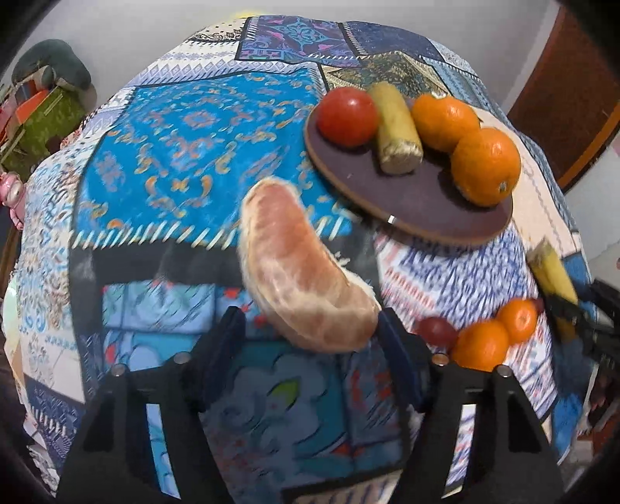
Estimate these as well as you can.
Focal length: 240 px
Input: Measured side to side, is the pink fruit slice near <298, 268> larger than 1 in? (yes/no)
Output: Yes
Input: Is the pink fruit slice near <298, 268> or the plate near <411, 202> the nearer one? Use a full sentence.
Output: Weighing the pink fruit slice near <298, 268> against the plate near <411, 202> for camera distance, the nearer is the pink fruit slice.
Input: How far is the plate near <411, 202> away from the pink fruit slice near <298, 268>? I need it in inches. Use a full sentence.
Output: Taking depth into account, the plate near <411, 202> and the pink fruit slice near <298, 268> are 4.0 in apart.
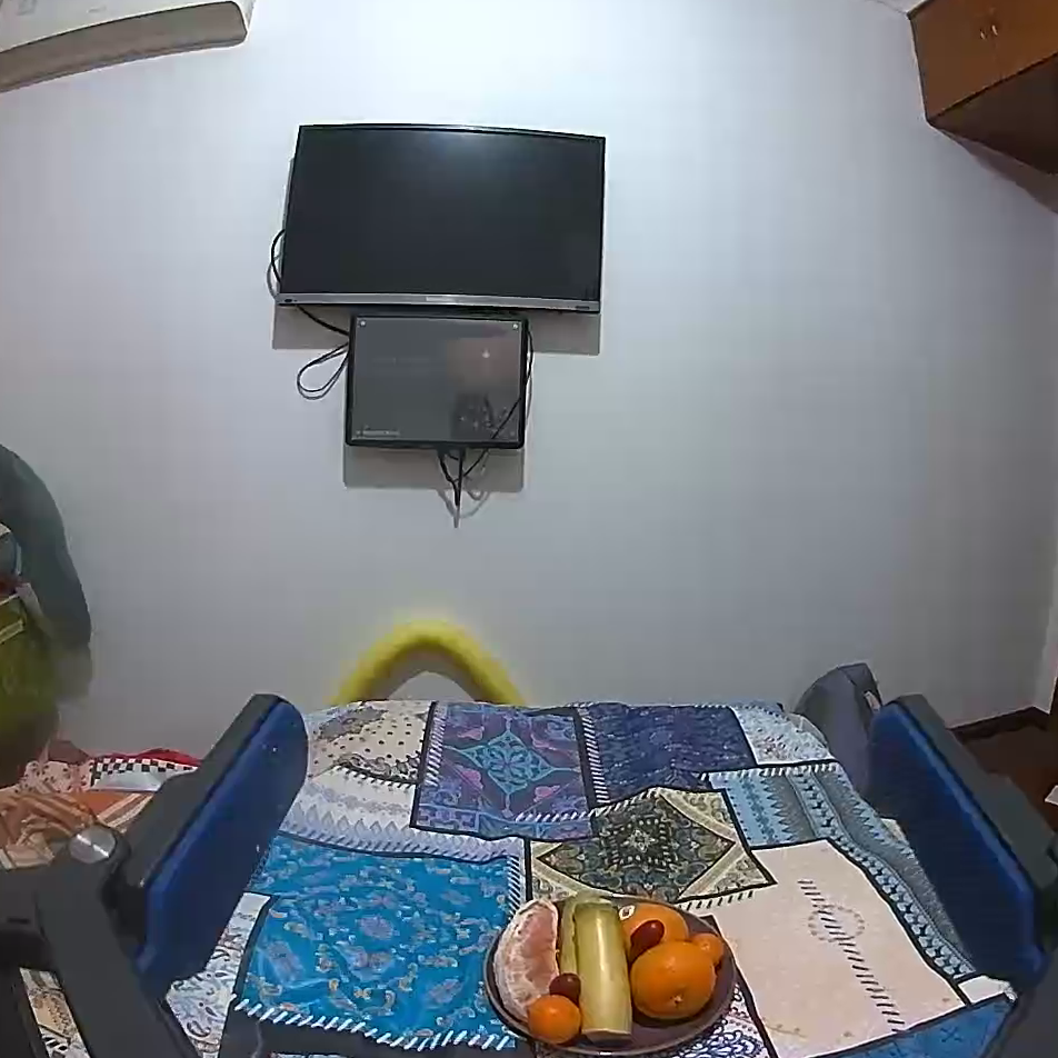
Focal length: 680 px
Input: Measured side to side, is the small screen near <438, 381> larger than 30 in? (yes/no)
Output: No
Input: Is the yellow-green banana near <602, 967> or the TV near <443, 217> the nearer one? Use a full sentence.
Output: Weighing the yellow-green banana near <602, 967> against the TV near <443, 217> for camera distance, the nearer is the yellow-green banana.
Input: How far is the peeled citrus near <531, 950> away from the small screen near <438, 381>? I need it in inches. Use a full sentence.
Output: Taking depth into account, the peeled citrus near <531, 950> and the small screen near <438, 381> are 47.5 in apart.
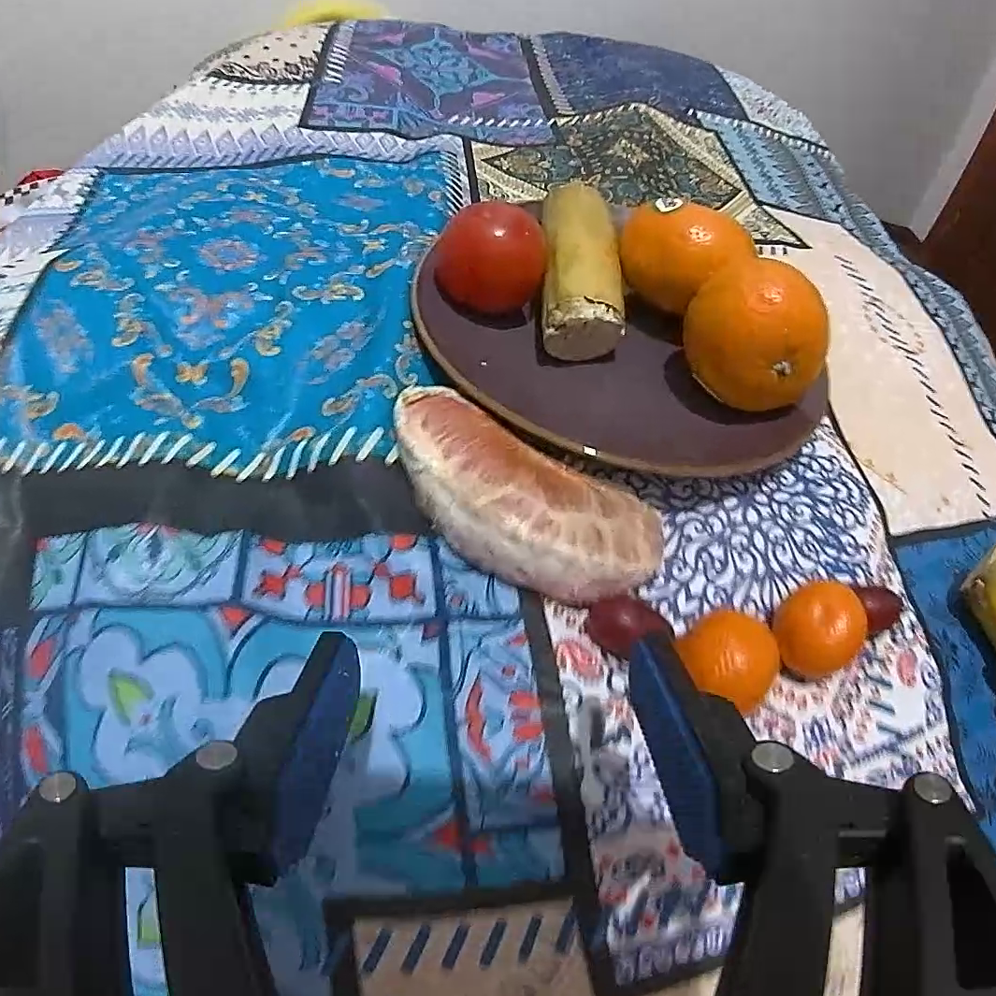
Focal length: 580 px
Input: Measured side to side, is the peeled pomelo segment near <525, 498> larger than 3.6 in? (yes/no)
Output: No
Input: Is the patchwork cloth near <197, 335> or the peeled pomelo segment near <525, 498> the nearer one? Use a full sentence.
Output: Weighing the patchwork cloth near <197, 335> against the peeled pomelo segment near <525, 498> for camera distance, the nearer is the peeled pomelo segment.
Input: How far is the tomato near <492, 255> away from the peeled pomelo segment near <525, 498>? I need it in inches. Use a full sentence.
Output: Taking depth into account, the tomato near <492, 255> and the peeled pomelo segment near <525, 498> are 4.3 in apart.
